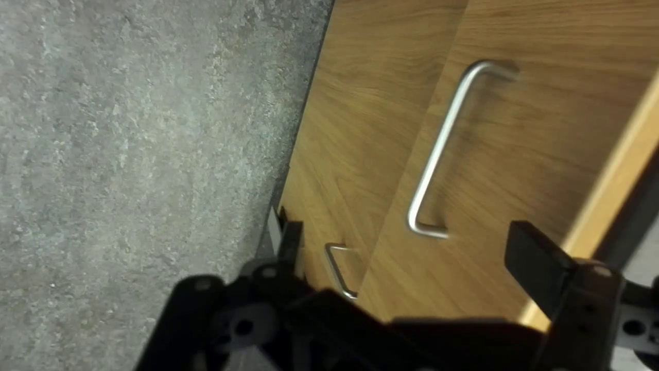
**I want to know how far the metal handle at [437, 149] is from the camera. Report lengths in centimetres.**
Around 25.3 centimetres.

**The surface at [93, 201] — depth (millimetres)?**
Around 916 millimetres.

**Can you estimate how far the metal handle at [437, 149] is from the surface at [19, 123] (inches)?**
Around 37.1 inches.

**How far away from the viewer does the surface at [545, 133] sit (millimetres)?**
Around 199 millimetres.

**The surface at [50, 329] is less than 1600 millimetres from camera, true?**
Yes.

